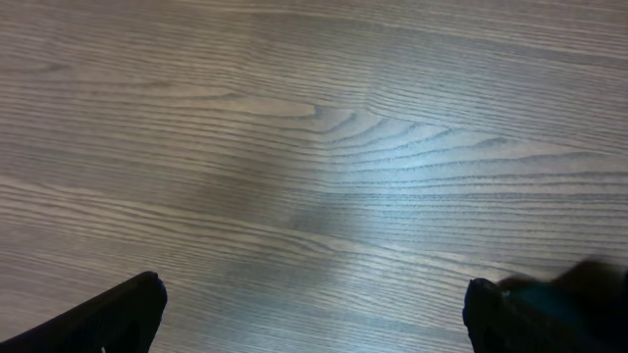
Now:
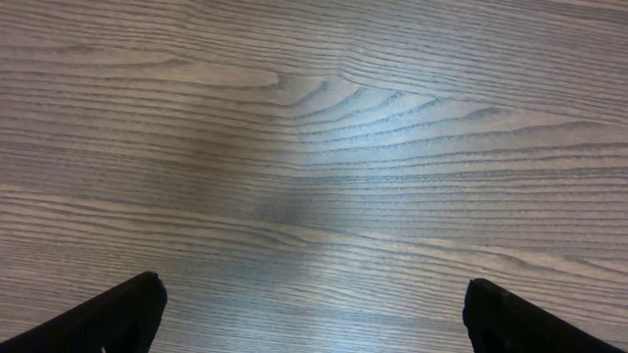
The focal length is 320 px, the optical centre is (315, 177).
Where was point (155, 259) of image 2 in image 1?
[203, 259]
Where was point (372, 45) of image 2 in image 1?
[394, 84]
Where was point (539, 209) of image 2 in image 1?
[547, 230]
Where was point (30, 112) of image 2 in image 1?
[117, 133]
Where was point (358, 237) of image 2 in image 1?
[380, 248]
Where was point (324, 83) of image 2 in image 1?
[353, 115]
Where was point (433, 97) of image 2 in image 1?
[446, 128]
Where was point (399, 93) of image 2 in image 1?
[417, 124]
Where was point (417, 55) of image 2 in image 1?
[433, 93]
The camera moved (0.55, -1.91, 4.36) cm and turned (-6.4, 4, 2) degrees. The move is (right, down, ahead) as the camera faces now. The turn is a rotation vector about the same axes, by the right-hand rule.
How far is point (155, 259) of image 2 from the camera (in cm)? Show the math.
In image 1: (203, 259)
Lens distortion: small
With the camera's turn undone = (203, 259) rotated by (6.4, -4, -2) degrees = (183, 228)
Shift in y = 228 - 259 = -31 px
Pixels from centre = 228 - 177 = 51 px
Depth = (focal length * move down - pixels from centre * move ahead) / shift = (320 * (-1.91) - 51 * 4.36) / (-31) = (-611.2 - 222.36) / (-31) = -833.56 / (-31) = 26.9 cm
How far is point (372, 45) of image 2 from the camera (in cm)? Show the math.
In image 1: (394, 84)
Lens distortion: small
With the camera's turn undone = (394, 84) rotated by (6.4, -4, -2) degrees = (369, 43)
Shift in x = 369 - 372 = -3 px, too small to triangulate
Depth ≈ 25.8 cm
